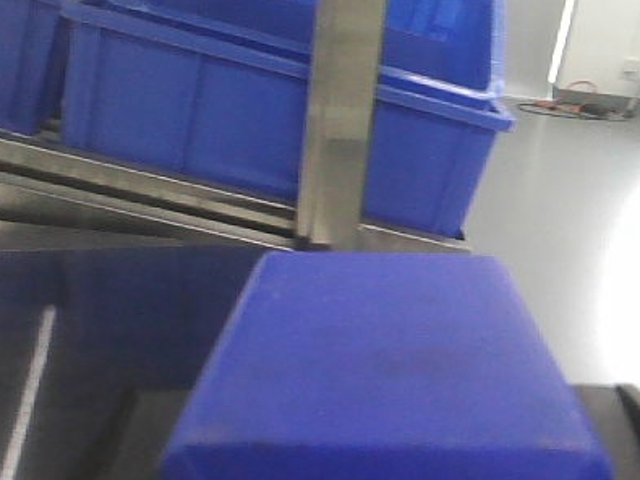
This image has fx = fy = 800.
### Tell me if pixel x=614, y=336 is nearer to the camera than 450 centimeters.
Yes

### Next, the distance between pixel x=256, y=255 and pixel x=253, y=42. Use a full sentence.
A string stretched from pixel x=256, y=255 to pixel x=253, y=42 would measure 22.0 centimeters.

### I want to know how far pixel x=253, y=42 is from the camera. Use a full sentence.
The estimated depth of pixel x=253, y=42 from the camera is 82.6 centimeters.

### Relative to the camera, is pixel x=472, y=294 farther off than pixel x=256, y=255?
No

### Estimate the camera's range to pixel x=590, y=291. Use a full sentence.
The distance from the camera to pixel x=590, y=291 is 248.8 centimeters.

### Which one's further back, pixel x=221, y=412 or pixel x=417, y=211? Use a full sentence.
Of pixel x=221, y=412 and pixel x=417, y=211, the more distant from the viewpoint is pixel x=417, y=211.

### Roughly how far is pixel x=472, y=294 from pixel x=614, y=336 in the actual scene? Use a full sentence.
Pixel x=472, y=294 and pixel x=614, y=336 sit about 227.1 centimeters from each other.

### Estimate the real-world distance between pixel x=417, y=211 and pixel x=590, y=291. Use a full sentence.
Between pixel x=417, y=211 and pixel x=590, y=291, the distance is 176.9 centimeters.

